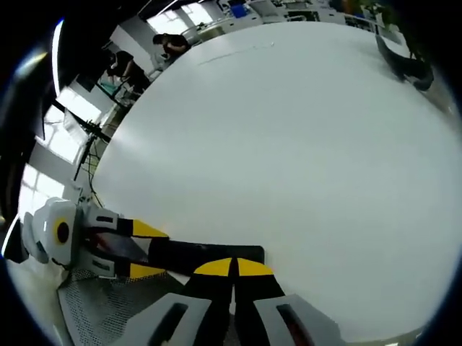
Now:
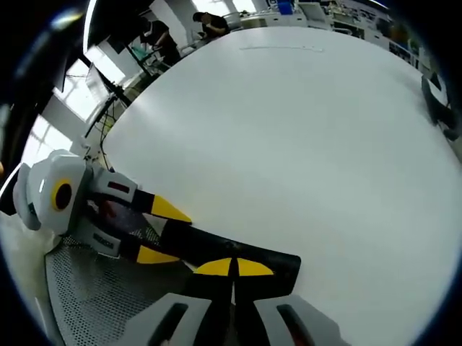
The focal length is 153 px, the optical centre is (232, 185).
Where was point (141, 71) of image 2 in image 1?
[115, 105]
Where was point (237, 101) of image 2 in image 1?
[200, 116]
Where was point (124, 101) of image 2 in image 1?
[104, 138]
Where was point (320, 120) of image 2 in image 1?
[278, 113]
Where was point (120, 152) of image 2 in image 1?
[108, 188]
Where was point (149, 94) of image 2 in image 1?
[125, 126]
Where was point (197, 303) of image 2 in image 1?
on the gripper
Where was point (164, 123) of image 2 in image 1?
[141, 153]
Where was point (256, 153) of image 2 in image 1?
[222, 161]
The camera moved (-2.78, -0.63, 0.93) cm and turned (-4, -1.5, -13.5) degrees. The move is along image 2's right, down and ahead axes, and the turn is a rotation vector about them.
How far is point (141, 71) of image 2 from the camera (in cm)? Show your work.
In image 1: (115, 105)
Lens distortion: too large to triangulate
Estimated depth ≈ 129.3 cm
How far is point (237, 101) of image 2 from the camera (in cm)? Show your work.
In image 1: (200, 116)
Lens distortion: too large to triangulate
Estimated depth ≈ 23.8 cm
